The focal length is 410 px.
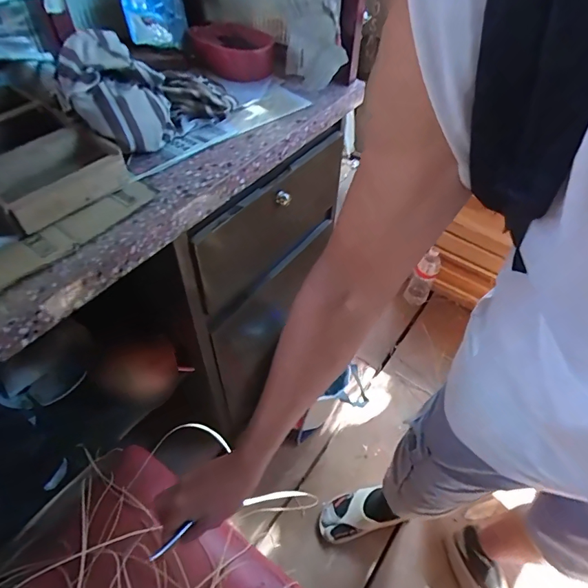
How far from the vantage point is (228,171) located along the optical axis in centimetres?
61.7

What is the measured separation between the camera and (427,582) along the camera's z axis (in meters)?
1.034

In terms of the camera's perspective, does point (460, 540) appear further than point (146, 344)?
Yes

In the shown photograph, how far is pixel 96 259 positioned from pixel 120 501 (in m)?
0.415

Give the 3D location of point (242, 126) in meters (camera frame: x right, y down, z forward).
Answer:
(-0.088, -0.285, 0.703)

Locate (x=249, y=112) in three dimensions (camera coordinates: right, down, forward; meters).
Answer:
(-0.080, -0.325, 0.740)

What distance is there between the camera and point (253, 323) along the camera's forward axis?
1.119 metres

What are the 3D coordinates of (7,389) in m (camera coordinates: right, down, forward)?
(-0.569, 0.190, 0.821)

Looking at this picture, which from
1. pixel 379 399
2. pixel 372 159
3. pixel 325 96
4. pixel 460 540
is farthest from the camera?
pixel 379 399

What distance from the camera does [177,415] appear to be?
0.919 m

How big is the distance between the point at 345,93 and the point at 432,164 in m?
0.656

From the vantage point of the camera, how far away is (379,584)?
102.3 cm

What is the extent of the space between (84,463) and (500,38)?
853 mm

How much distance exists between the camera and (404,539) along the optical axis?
108.0cm

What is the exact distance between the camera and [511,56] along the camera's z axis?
179 millimetres

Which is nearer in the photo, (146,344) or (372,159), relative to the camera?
(372,159)

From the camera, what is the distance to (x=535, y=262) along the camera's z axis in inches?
11.15

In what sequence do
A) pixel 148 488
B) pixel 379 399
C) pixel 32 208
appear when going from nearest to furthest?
pixel 32 208, pixel 148 488, pixel 379 399

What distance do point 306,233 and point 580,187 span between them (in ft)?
2.579

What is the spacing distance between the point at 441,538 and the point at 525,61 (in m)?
1.205

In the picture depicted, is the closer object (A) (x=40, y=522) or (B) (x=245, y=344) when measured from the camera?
(A) (x=40, y=522)

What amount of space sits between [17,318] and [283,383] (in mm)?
285

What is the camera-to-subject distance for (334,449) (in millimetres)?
1256
